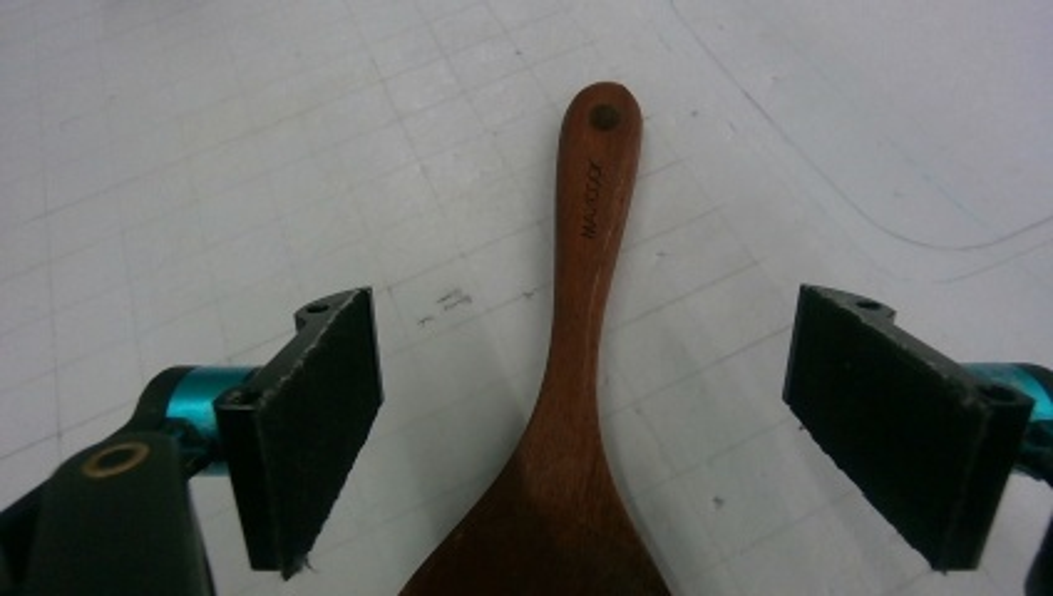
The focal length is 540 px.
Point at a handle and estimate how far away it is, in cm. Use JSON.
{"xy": [602, 132], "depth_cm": 15.3}
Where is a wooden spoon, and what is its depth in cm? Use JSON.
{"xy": [542, 540], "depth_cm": 9.5}
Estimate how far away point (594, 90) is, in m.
0.161
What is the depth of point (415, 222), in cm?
16.0
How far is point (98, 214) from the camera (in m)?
0.174
